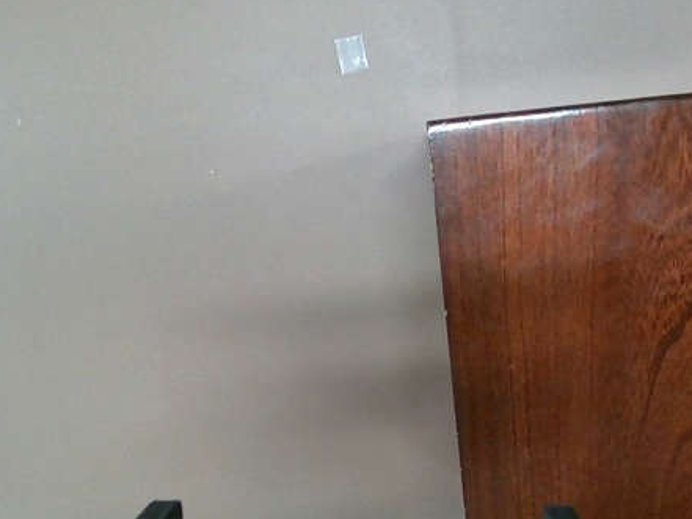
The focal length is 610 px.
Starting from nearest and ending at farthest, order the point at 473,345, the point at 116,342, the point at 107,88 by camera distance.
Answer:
the point at 473,345 → the point at 107,88 → the point at 116,342

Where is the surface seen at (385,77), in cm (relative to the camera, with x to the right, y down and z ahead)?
(3.6, -16.1, 54.7)

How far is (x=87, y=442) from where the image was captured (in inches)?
25.29

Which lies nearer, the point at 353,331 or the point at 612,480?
the point at 612,480

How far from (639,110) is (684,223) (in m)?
0.071

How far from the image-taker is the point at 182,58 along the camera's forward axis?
1.859 ft

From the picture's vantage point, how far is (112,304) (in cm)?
61.4

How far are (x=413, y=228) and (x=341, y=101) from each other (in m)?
0.131

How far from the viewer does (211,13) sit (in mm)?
557

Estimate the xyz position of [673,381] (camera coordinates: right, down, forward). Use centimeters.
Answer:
(20.1, 7.5, 35.2)

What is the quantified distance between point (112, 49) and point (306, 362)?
1.106 ft

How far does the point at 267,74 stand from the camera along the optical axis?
56.0 centimetres

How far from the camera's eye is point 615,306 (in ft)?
1.144

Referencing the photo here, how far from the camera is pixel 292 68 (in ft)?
1.825

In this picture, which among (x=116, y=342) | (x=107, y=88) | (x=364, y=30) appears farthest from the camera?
(x=116, y=342)

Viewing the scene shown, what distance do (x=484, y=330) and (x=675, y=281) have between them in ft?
0.383

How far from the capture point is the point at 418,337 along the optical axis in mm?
581

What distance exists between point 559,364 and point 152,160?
413mm

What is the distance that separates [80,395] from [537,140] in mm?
521

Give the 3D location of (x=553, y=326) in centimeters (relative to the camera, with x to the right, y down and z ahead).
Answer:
(12.5, 4.1, 35.5)

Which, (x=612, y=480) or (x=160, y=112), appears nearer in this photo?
(x=612, y=480)

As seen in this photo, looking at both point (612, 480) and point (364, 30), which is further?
point (364, 30)

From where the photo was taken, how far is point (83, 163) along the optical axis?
59.4cm
